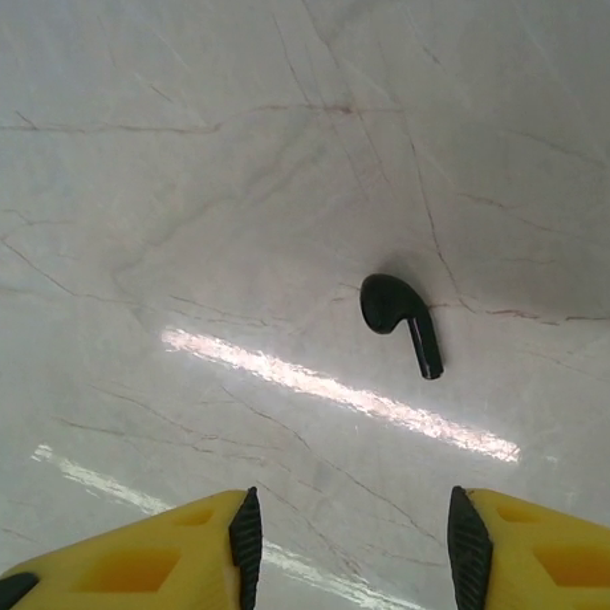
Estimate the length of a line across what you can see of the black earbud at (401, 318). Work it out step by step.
True size ≈ 2.8 cm
Opposite edges: (363, 282), (439, 353)
Apparent size = √((439 − 363)² + (353 − 282)²) = 104 px
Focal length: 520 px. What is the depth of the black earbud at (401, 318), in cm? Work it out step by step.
Distance = focal length × true size / apparent size = 520 × 2.8 / 104 = 14.0 cm
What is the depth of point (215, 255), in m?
0.15
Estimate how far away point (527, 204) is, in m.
0.12
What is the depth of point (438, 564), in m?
0.16
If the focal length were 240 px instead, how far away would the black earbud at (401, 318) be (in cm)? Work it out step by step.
Distance = focal length × true size / apparent size = 240 × 2.8 / 104 = 6.5 cm
